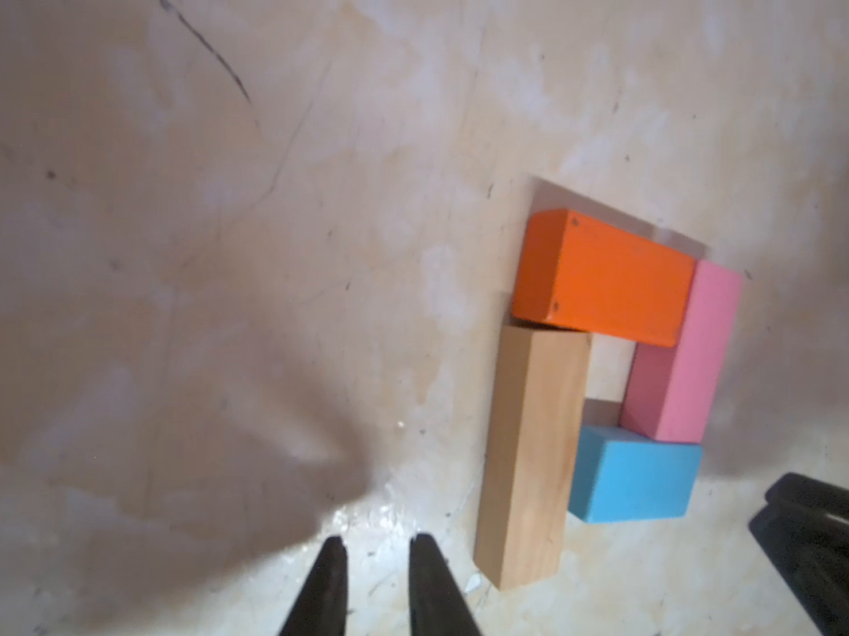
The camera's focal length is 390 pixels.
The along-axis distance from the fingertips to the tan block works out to 2.5 centimetres.
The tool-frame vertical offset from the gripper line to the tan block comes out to 0.9 centimetres up.
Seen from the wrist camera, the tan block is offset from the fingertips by 4.6 centimetres right.
